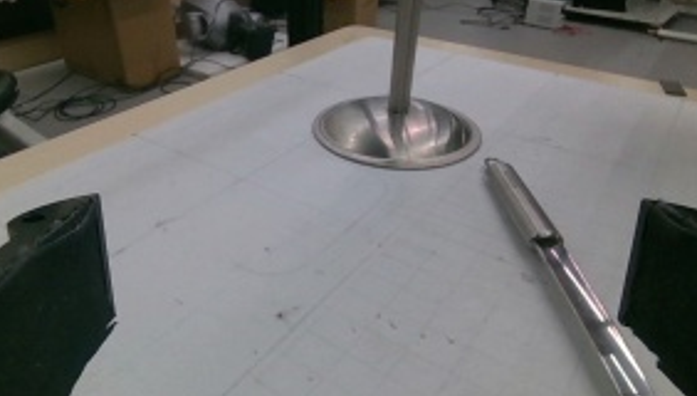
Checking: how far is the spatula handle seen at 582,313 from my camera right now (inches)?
~11.2 inches
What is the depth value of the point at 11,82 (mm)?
~1110 millimeters
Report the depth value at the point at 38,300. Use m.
~0.065 meters
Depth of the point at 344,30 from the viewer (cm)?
~83.0 centimeters
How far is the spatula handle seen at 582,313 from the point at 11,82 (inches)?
~48.3 inches
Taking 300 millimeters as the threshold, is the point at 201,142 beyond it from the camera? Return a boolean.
True
